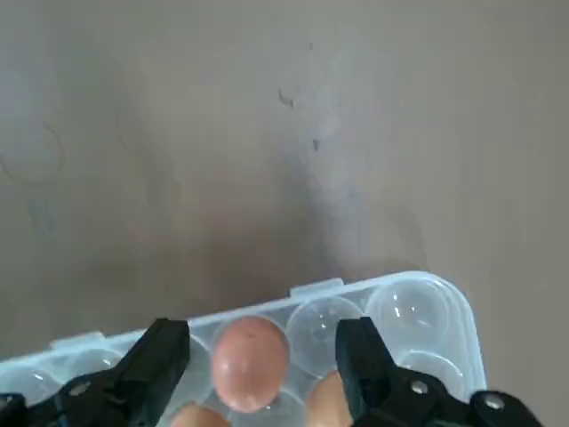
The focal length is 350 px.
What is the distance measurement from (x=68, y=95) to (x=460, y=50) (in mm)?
252

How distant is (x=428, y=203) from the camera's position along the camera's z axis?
0.728 ft

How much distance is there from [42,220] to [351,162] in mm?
209

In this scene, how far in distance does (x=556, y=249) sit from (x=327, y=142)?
0.164m

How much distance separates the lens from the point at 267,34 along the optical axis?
21.5 cm

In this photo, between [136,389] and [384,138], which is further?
[384,138]

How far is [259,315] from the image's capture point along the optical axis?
202 mm

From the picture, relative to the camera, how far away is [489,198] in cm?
22.1

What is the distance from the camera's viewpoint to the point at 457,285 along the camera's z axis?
226 mm

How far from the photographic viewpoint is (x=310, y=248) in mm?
226

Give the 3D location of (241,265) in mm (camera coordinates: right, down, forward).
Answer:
(-30, 32, 228)

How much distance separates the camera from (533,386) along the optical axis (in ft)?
0.753

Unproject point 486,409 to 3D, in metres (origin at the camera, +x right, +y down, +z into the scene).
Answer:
(0.048, 0.046, 0.082)

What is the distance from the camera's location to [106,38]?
21.7cm

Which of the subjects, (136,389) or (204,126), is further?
(204,126)

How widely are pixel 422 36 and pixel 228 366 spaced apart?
22.8cm

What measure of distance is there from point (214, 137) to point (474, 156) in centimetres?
16.7

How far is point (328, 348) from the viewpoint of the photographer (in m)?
0.216

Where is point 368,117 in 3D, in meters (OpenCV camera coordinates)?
(0.052, -0.063, 0.218)

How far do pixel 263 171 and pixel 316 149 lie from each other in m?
0.037

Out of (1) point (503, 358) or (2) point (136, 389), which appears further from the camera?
(1) point (503, 358)
